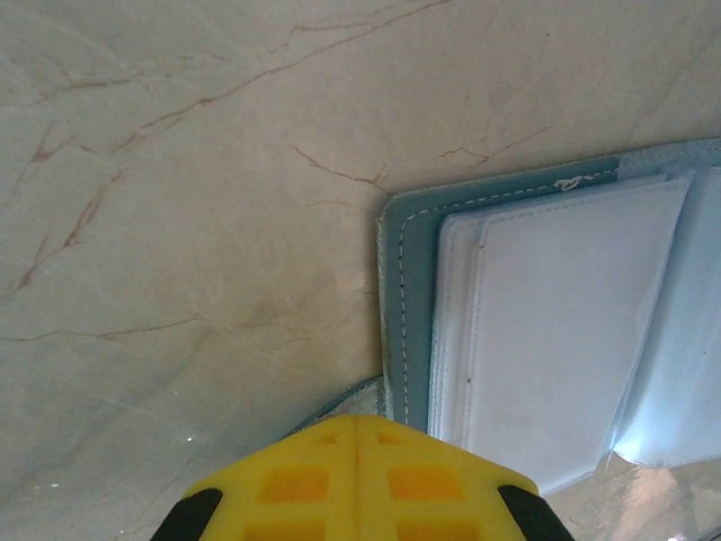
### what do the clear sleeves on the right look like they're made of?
thin, see-through plastic

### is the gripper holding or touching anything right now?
it doesn't look like it's holding anything, though its yellow tip covers part of the view so i can't tell if it's touching something.

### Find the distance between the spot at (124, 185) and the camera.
I'd say 6.4 centimetres.

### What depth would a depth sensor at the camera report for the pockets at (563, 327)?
The camera is 10.3 centimetres from the pockets at (563, 327).

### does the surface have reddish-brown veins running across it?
yes, it does

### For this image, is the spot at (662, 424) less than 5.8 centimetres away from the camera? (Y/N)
N

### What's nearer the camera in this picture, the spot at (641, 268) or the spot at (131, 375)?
Closer: the spot at (131, 375)

